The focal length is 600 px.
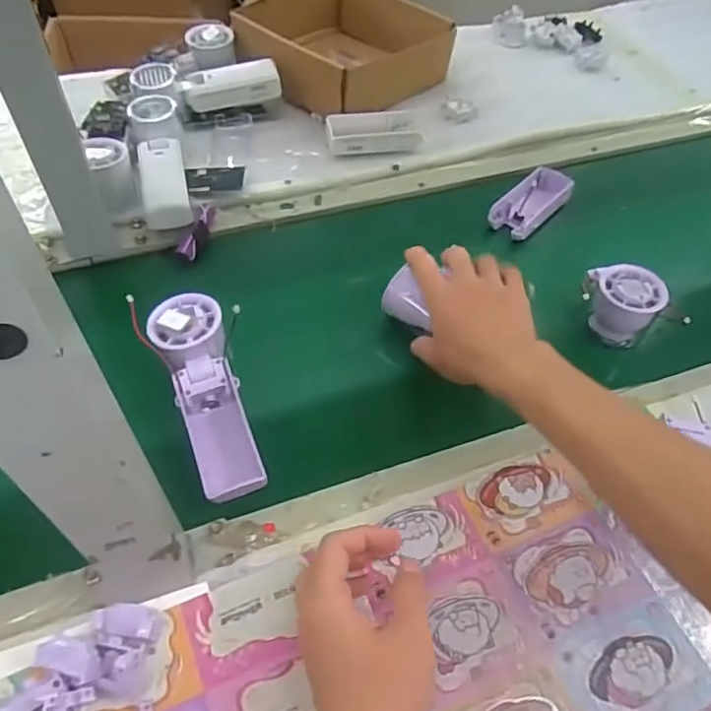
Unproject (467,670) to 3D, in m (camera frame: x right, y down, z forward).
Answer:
(0.070, 0.197, 0.375)

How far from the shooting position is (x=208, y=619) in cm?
37.7

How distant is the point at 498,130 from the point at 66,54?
0.869 metres

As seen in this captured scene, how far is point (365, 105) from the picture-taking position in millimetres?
772

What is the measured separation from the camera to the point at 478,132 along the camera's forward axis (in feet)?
2.368

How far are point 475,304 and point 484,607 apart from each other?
0.708ft

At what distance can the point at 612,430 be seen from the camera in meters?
0.335

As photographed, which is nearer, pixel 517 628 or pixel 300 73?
pixel 517 628

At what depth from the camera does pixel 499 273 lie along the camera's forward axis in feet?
1.620

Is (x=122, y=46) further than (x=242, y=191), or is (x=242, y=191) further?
(x=122, y=46)

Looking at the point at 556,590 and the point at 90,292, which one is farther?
the point at 90,292

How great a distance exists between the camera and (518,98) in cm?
76.4

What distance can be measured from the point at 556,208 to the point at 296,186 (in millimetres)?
284

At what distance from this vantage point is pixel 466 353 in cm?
42.9

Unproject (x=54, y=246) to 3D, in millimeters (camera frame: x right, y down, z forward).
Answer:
(-292, -106, 582)

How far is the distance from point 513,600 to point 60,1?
5.731 ft

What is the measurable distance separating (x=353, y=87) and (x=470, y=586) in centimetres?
60.2

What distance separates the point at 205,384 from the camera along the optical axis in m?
0.464

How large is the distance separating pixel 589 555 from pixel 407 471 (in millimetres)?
140

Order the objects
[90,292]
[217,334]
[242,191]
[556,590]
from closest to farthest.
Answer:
[556,590] < [217,334] < [90,292] < [242,191]

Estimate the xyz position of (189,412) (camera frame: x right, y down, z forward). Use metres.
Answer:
(-0.127, 0.043, 0.459)

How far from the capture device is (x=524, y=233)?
625 millimetres

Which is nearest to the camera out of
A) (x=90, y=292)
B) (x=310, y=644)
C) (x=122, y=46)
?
(x=310, y=644)
